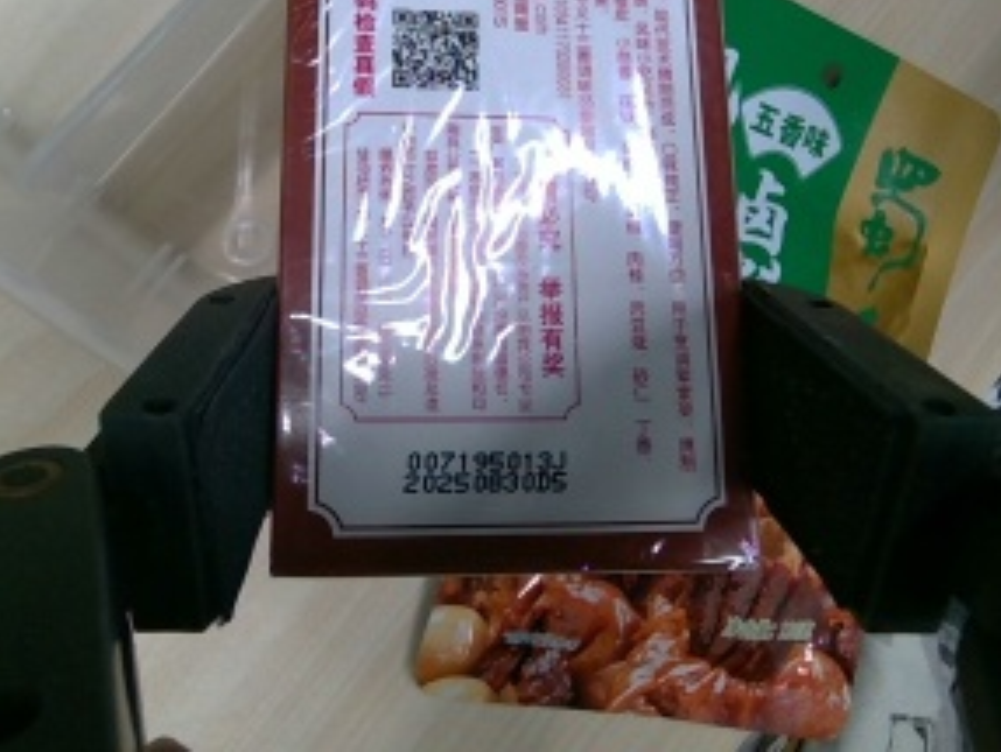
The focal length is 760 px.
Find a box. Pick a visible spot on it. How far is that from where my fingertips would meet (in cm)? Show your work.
Where the fingertips would meet: at (527, 375), depth: about 11.2 cm
Box: at (505, 229), depth: about 8.7 cm
Ahead = object depth - fingertip depth = 8.7 - 11.2 = -2.5 cm
Right of the fingertips: about -0.5 cm
Down from the fingertips: about -1.8 cm
Straight-line distance = sqrt(ahead^2 + right^2 + down^2) = sqrt((-2.5)^2 + (-0.5)^2 + (-1.8)^2) = 3.1 cm
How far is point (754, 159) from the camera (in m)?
0.23
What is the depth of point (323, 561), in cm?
7.9
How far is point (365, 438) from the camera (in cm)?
8.1
